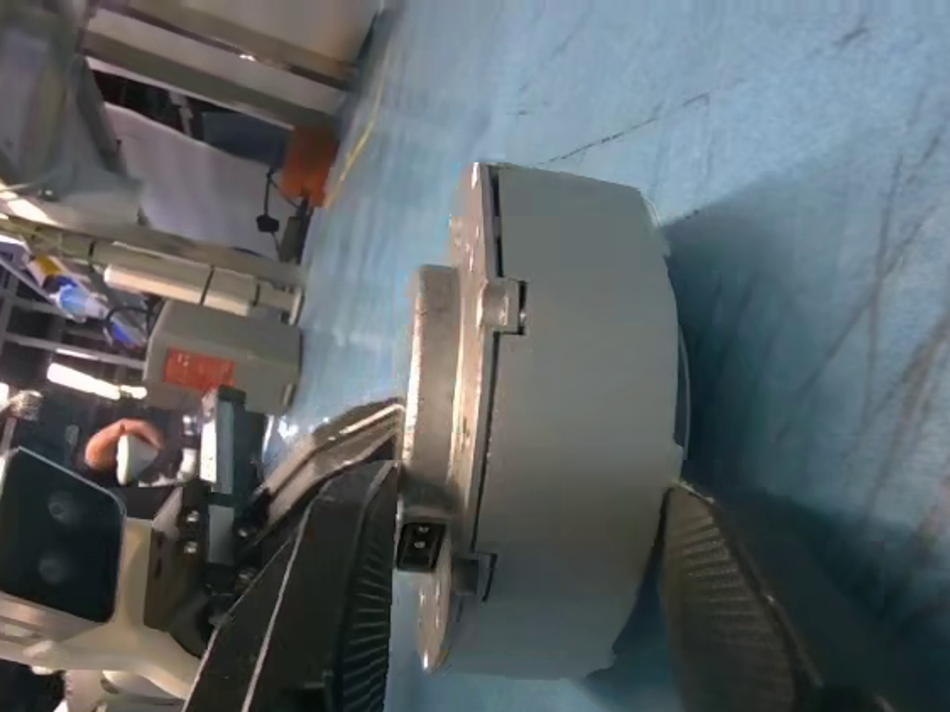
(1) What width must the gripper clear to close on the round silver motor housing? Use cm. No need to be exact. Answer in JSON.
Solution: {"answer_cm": 4}
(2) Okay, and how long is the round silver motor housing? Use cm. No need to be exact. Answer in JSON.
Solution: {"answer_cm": 8}
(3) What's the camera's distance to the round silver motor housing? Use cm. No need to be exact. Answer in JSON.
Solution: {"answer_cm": 9}
